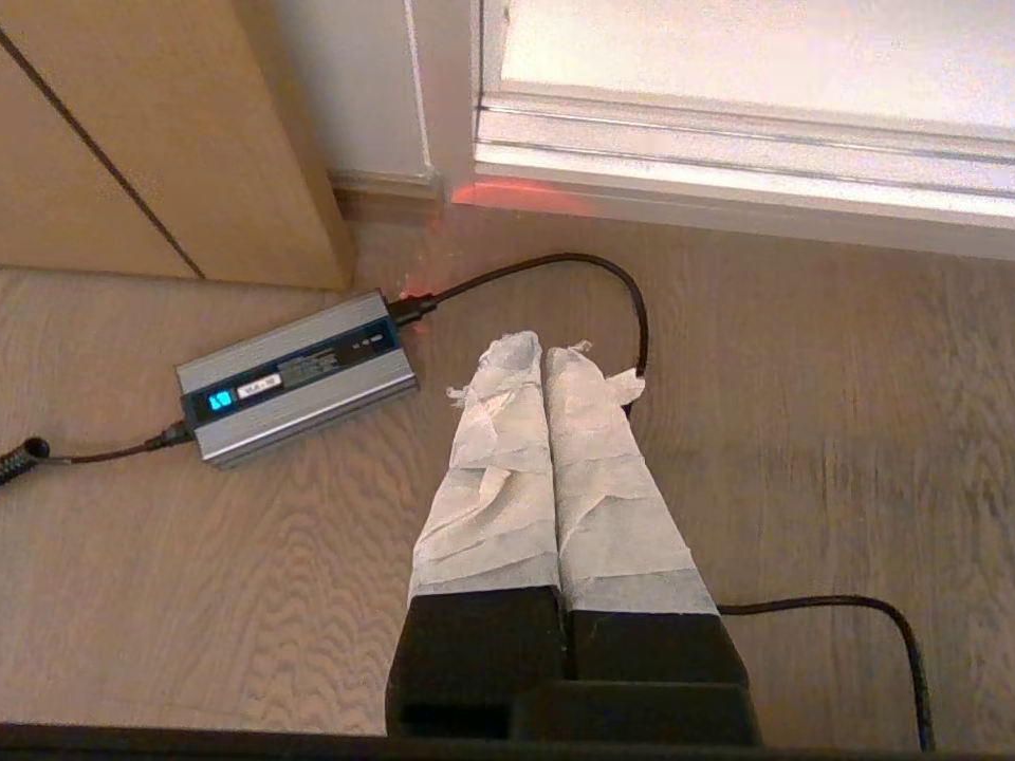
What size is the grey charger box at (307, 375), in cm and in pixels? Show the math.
Real size ~ 22.7 cm
Edges: (187, 422), (398, 340)
Size in pixels = sqrt((398 - 187)**2 + (422 - 340)**2) = 226 px
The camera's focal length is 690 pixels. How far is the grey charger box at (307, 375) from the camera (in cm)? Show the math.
Distance = focal length * real size / size in pixels = 690 * 22.7 / 226 = 69.3 cm
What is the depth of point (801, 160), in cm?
76.1
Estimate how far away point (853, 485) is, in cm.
72.7
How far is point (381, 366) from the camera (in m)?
0.71
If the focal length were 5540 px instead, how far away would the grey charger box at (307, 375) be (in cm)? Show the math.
Distance = focal length * real size / size in pixels = 5540 * 22.7 / 226 = 556.5 cm
